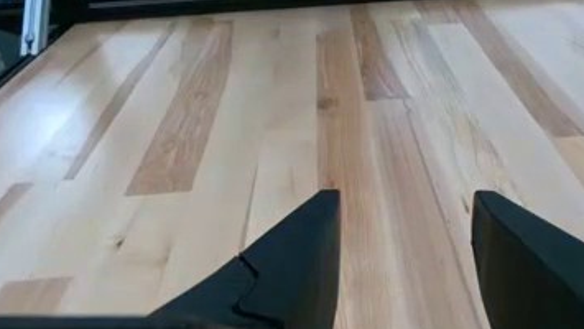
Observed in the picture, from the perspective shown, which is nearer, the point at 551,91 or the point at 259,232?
the point at 259,232

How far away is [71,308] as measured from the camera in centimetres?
27.4

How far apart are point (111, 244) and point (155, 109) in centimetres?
16.2

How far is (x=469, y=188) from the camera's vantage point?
32.5 centimetres

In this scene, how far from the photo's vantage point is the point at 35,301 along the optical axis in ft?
0.931

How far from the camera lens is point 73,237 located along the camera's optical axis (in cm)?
31.2

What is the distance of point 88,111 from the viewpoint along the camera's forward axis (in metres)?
0.447

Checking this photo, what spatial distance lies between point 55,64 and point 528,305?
1.751 feet

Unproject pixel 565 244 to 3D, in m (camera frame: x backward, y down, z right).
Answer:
(-0.076, 0.012, 0.041)

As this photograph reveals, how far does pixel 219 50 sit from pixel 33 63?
177 mm

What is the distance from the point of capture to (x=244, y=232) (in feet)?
1.000

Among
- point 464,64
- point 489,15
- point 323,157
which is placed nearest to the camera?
point 323,157

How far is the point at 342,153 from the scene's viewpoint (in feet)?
1.207

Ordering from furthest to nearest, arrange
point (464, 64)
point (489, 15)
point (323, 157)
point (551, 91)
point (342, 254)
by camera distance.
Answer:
point (489, 15) > point (464, 64) > point (551, 91) > point (323, 157) > point (342, 254)

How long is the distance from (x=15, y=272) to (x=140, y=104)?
0.184m

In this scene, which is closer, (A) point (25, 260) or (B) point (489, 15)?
(A) point (25, 260)

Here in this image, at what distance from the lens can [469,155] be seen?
35.4cm

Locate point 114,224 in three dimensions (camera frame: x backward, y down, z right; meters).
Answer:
(-0.318, 0.033, -0.099)

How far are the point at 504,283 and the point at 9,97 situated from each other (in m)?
0.484

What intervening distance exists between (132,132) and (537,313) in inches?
14.66

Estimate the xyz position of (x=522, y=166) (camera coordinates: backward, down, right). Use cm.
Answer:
(-33.8, 0.2, 15.3)

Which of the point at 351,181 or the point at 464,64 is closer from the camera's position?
the point at 351,181

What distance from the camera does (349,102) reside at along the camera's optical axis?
427 millimetres
